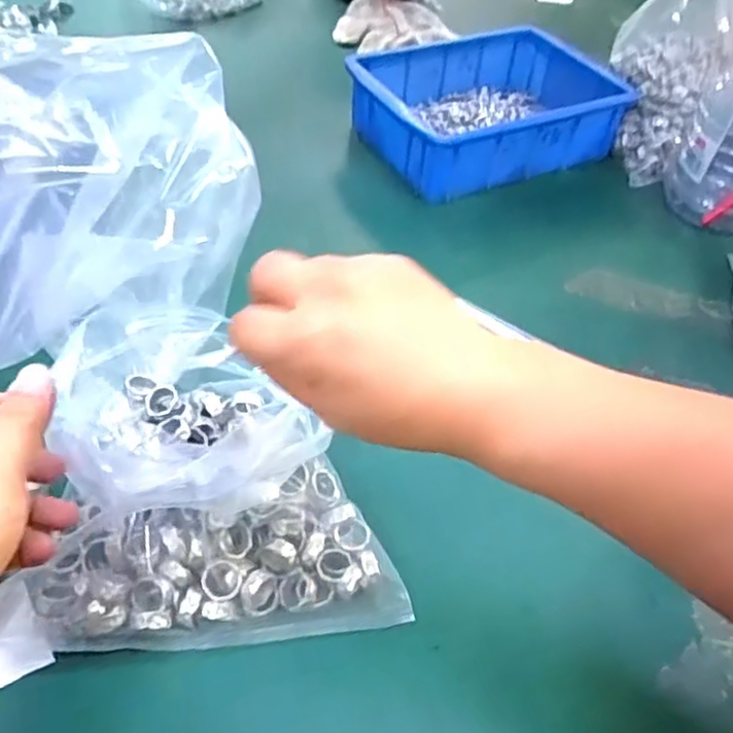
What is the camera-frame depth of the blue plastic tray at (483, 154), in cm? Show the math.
Opposite edges: (357, 134), (634, 88)
Real span across the view ≈ 28.2 cm
Span in the image = sqrt((634 - 357)^2 + (134 - 88)^2) = 281 px
Focal length ≈ 700 px
Distance = focal length * real span / span in the image = 700 * 28.2 / 281 = 70.2 cm
